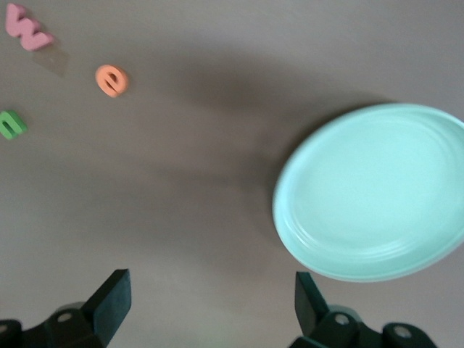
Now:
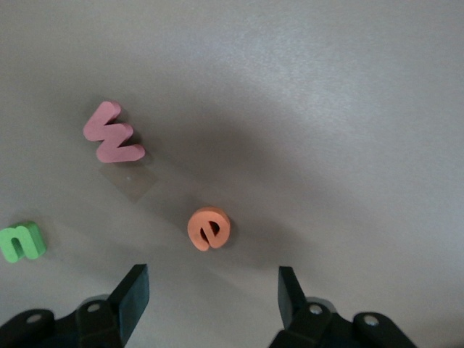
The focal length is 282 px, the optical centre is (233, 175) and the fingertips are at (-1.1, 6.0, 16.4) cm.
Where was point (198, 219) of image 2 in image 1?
[100, 72]
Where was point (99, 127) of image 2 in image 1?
[14, 24]
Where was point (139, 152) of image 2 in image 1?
[46, 36]
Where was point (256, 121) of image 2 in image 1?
out of view
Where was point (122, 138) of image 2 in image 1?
[32, 29]
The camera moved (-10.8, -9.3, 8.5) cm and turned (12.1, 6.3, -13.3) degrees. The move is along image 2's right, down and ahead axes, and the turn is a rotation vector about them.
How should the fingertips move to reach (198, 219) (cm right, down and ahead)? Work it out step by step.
Same point in image 1: (100, 72)
Lens distortion: small
With the camera's turn undone = (100, 72) rotated by (-12.1, -6.3, 13.3) degrees = (91, 101)
Disparity in y = 101 - 219 = -118 px
Pixels from centre = 101 - 175 = -74 px
Depth = (focal length * move down - pixels from centre * move ahead) / disparity = (282 * (-9.3) - (-74) * 8.5) / (-118) = (-2622.6 - (-629)) / (-118) = -1993.6 / (-118) = 16.9 cm
Right of the camera = (x - centre x) * depth / focal length = (198 - 233) * 16.9 / 282 = -2.1 cm
Down from the camera = (y - centre y) * depth / focal length = (219 - 175) * 16.9 / 282 = 2.6 cm
Offset = (right, down, depth) - fingertips = (-2.1, 2.6, 16.9) - (-1.1, 6.0, 16.4) = (-1.0, -3.4, 0.5) cm
Between the fingers? no
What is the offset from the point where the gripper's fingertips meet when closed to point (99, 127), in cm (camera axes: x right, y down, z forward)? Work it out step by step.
Same point in image 1: (14, 24)
Lens distortion: small
With the camera's turn undone = (14, 24) rotated by (-12.1, -6.3, 13.3) degrees = (22, 37)
Disparity in y = 37 - 127 = -90 px
Pixels from centre = 37 - 175 = -138 px
Depth = (focal length * move down - pixels from centre * move ahead) / disparity = (282 * (-9.3) - (-138) * 8.5) / (-90) = (-2622.6 - (-1173)) / (-90) = -1449.6 / (-90) = 16.1 cm
Right of the camera = (x - centre x) * depth / focal length = (99 - 233) * 16.1 / 282 = -7.7 cm
Down from the camera = (y - centre y) * depth / focal length = (127 - 175) * 16.1 / 282 = -2.7 cm
Offset = (right, down, depth) - fingertips = (-7.7, -2.7, 16.1) - (-1.1, 6.0, 16.4) = (-6.6, -8.7, -0.3) cm
Between the fingers? no
